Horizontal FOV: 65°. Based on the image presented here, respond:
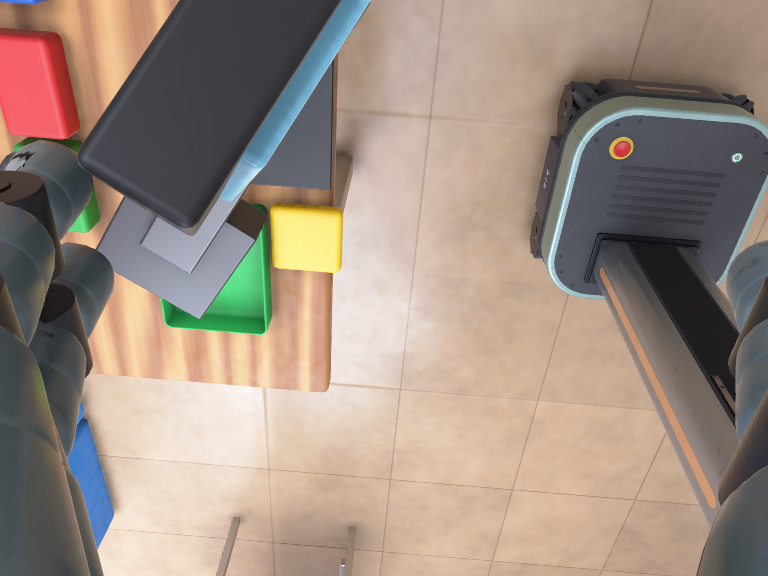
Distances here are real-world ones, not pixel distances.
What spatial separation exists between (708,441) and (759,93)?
954 millimetres

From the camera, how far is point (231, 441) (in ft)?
7.02

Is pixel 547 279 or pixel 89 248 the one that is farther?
pixel 547 279

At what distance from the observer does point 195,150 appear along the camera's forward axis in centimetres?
8.4

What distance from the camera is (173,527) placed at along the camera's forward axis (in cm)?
243.7

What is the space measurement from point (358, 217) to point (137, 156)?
155.4 cm

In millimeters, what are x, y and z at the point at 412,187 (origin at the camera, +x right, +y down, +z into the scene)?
(74, -262, 1570)

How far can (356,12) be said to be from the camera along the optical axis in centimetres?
10.4

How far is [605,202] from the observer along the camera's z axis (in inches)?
51.10

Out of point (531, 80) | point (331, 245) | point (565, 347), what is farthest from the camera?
point (565, 347)

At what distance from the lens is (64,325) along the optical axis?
11.0 centimetres

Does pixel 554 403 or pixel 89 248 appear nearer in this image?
pixel 89 248

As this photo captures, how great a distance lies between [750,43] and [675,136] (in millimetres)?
356

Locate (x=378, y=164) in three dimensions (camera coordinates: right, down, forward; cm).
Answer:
(-1.4, -31.6, 154.0)

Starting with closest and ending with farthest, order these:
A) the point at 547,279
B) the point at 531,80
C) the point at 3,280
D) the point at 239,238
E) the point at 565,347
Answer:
the point at 3,280, the point at 239,238, the point at 531,80, the point at 547,279, the point at 565,347

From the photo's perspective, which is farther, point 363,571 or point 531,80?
point 363,571

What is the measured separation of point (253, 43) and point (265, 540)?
8.663 feet

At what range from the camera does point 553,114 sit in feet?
4.75

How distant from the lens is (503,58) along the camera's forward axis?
4.538 ft

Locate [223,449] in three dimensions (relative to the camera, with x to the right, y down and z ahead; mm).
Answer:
(-578, 581, 2164)

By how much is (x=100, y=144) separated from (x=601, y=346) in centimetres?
189.1

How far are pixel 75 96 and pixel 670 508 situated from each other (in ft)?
7.64

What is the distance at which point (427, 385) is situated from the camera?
1.95 meters
